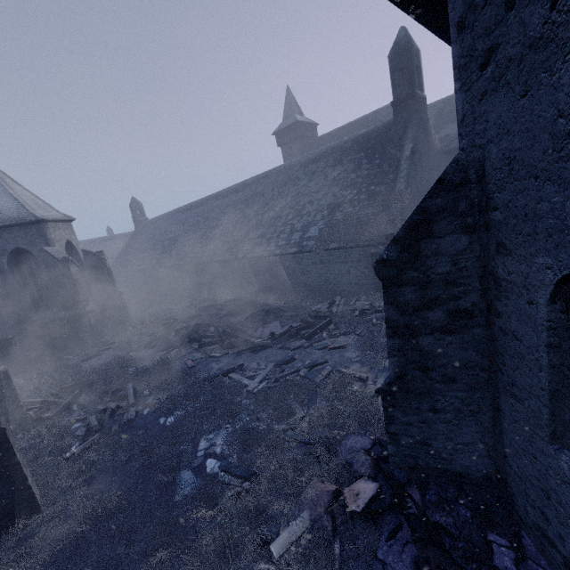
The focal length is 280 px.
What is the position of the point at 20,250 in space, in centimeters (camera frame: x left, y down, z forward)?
(1383, -179, 1488)

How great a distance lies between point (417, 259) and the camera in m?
3.42

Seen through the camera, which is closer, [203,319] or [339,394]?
[339,394]

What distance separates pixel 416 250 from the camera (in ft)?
11.2

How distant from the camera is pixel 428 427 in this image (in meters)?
4.02

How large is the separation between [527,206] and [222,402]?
7930 mm

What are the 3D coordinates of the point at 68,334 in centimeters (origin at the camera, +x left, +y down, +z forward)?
(1233, 281, 1620)

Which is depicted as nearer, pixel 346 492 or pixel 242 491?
pixel 346 492

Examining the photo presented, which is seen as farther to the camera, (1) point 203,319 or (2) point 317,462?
(1) point 203,319

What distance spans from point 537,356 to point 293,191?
62.0ft

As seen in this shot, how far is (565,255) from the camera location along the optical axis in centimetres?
221

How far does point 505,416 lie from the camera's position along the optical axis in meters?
3.49

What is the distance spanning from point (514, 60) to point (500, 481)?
4923 mm

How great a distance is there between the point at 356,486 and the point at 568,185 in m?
4.78

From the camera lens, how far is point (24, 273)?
15203 mm

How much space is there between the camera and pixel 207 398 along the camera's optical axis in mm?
8109

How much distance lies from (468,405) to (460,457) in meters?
0.86

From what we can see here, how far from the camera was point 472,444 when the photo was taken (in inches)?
151

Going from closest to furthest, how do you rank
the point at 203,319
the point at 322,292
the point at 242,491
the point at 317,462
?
the point at 242,491
the point at 317,462
the point at 203,319
the point at 322,292

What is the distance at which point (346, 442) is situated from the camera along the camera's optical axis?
18.4 ft

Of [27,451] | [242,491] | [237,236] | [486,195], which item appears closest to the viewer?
[486,195]

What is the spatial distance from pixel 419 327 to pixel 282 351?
305 inches

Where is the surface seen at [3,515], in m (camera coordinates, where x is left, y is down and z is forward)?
(5.27, 4.30, 5.32)
